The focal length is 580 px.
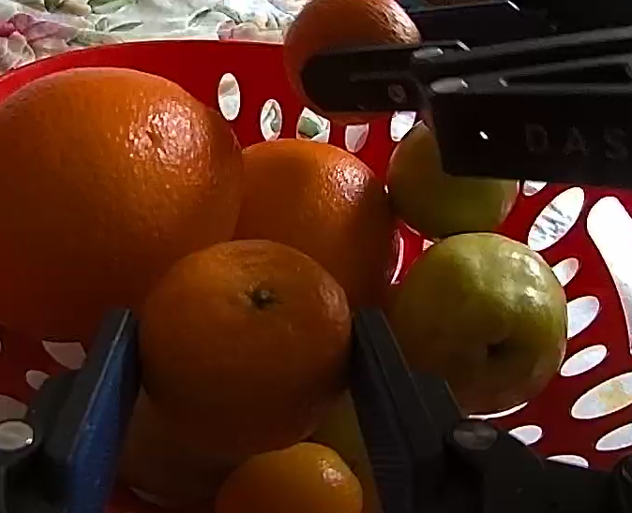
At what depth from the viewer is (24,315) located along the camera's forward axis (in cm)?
13.8

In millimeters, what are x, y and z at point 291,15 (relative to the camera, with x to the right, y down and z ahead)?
(-43, -474, 1067)

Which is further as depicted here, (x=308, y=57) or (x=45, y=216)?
(x=308, y=57)

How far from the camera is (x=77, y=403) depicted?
0.280ft

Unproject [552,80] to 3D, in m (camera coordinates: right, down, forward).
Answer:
(0.047, -0.032, 0.101)

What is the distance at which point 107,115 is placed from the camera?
5.16 inches

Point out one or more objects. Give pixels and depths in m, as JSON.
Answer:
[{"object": "medium orange", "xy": [244, 343], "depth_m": 0.104}, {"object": "small tangerine", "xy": [290, 506], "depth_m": 0.132}, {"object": "darker orange", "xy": [347, 25], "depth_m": 0.163}]

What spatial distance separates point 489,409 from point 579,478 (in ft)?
0.294

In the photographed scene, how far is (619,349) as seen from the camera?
0.170 meters

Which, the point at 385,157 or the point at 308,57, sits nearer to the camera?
the point at 308,57

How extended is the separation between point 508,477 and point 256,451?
57 mm

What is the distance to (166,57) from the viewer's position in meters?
0.224

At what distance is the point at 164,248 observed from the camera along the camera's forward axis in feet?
0.459

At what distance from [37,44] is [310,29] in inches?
35.73

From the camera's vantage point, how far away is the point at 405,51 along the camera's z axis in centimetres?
14.3

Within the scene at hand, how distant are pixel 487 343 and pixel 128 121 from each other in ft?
0.371

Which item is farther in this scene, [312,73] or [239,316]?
[312,73]

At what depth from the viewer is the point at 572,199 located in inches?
8.23
